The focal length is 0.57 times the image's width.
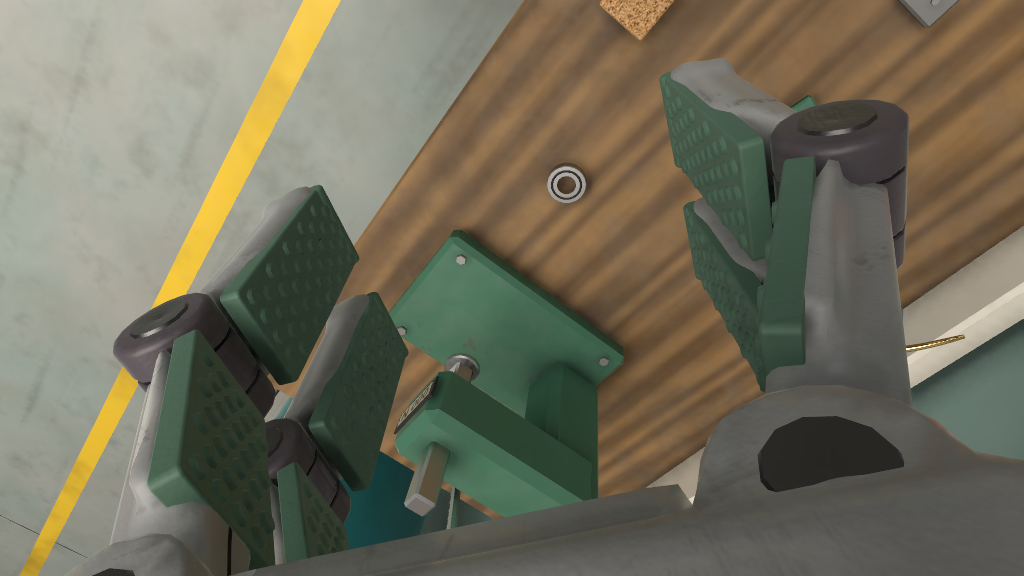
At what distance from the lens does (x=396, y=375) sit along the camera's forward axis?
0.478 ft

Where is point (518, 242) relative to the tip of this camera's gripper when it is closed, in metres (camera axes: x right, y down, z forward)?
(0.008, -0.058, 0.713)

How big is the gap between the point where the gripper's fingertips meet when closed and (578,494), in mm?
622

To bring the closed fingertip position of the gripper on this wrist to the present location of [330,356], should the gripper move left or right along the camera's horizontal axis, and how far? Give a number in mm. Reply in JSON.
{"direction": "left", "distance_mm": 40}

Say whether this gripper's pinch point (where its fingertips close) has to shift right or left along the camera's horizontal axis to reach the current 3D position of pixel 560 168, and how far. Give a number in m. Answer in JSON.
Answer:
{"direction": "right", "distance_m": 0.061}

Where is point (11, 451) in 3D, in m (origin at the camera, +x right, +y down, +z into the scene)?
(-2.236, 0.731, 2.645)

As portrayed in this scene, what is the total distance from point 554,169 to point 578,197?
0.161 ft

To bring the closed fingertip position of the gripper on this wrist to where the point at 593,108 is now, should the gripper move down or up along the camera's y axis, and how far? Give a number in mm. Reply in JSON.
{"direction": "up", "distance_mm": 216}

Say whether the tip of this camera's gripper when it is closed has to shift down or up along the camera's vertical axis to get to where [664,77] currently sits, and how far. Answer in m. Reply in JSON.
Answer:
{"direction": "up", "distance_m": 0.035}

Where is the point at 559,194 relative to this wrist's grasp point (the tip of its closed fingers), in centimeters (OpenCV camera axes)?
(6.1, -11.7, 65.2)

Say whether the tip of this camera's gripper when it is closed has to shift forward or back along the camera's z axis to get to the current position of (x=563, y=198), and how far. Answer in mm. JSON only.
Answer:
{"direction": "forward", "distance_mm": 654}

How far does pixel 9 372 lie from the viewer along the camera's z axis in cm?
238.2

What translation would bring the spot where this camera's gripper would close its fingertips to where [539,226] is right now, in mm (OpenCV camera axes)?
(37, -79, 696)

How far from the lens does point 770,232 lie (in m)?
0.089

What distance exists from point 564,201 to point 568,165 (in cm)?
4.9

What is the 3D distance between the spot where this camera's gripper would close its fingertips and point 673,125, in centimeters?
4.2

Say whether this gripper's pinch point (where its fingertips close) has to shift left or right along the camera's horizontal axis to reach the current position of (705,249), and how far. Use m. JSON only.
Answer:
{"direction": "right", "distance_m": 0.040}

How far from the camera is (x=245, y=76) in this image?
1.646 m

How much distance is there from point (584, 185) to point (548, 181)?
4.7 cm

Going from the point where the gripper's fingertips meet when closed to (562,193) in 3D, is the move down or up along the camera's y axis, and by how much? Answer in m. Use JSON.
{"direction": "up", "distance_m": 0.118}
